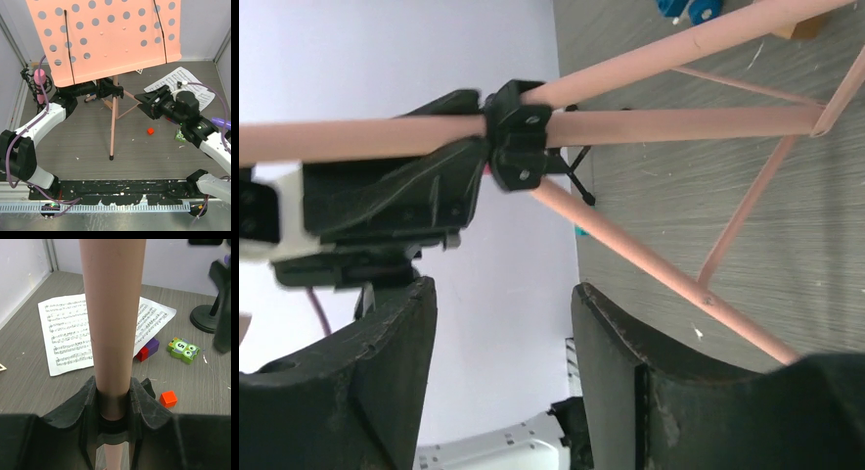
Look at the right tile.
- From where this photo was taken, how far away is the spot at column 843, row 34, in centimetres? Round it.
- Maybe 33cm.
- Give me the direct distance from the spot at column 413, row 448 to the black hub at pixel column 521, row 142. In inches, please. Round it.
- My estimate is 6in.
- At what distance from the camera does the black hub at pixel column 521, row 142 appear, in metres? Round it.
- 0.21m from the camera.
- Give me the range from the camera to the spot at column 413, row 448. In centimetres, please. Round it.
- The spot at column 413, row 448 sits about 11cm away.
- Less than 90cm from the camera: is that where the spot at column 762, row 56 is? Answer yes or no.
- yes
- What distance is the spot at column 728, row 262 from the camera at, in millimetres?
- I'd estimate 450mm.
